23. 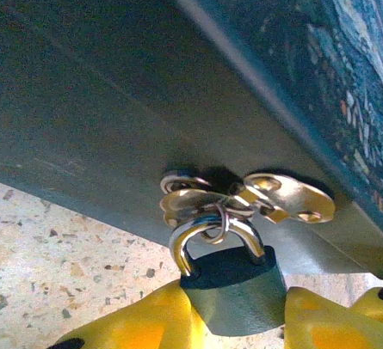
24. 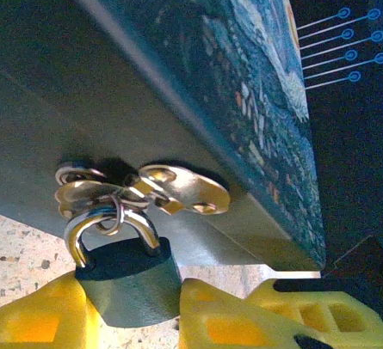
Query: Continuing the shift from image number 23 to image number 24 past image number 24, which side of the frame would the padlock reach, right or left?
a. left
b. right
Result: a. left
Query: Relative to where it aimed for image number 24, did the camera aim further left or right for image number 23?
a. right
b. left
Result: b. left
